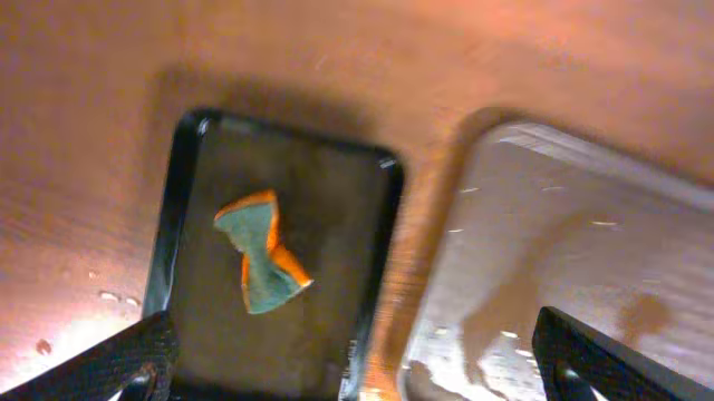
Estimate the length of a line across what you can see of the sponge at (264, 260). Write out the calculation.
Actual span ≈ 9.7 cm
Opposite edges: (238, 199), (283, 304)
Span in the image = √((283 - 238)² + (304 - 199)²) = 114 px
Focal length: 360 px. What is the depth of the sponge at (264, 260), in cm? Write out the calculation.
Depth = focal length · actual span / span in the image = 360 · 9.7 / 114 = 30.6 cm
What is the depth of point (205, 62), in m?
0.31
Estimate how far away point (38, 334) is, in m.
0.32
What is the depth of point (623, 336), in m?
0.38
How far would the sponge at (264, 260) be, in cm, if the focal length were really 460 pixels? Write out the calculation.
Depth = focal length · actual span / span in the image = 460 · 9.7 / 114 = 39.1 cm
